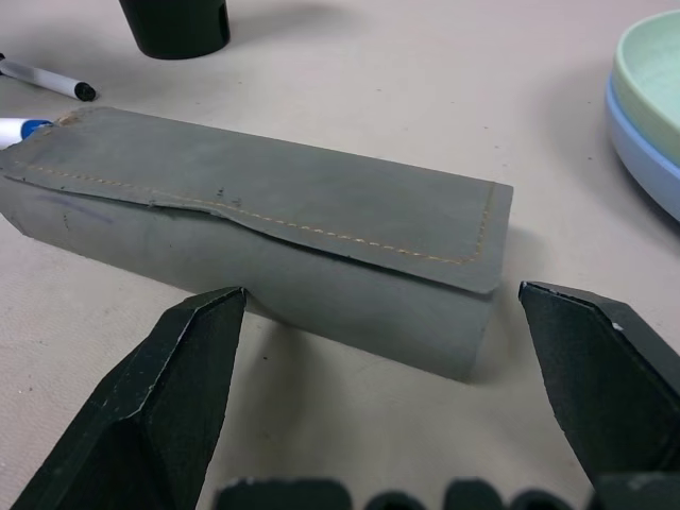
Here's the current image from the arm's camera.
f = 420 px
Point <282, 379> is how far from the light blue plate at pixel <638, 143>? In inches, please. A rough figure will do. 5 inches or so.
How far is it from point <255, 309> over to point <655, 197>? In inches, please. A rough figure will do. Approximately 5 inches.
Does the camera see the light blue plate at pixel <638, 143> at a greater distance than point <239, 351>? Yes.
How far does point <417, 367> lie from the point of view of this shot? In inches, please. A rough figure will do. 4 inches.
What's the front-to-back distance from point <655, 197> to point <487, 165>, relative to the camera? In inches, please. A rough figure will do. 1 inch.
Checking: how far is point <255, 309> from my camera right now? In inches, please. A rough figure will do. Maybe 5 inches.
